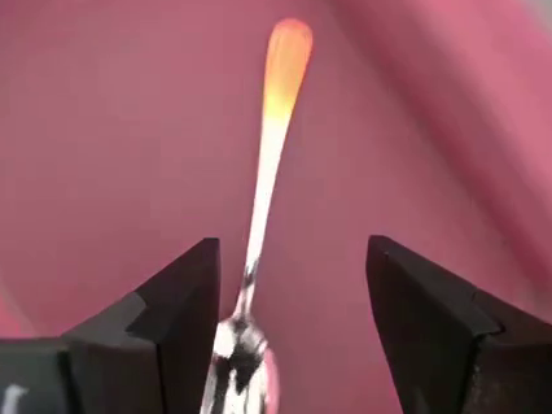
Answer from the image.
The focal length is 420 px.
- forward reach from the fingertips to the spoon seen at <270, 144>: 7.7 cm.
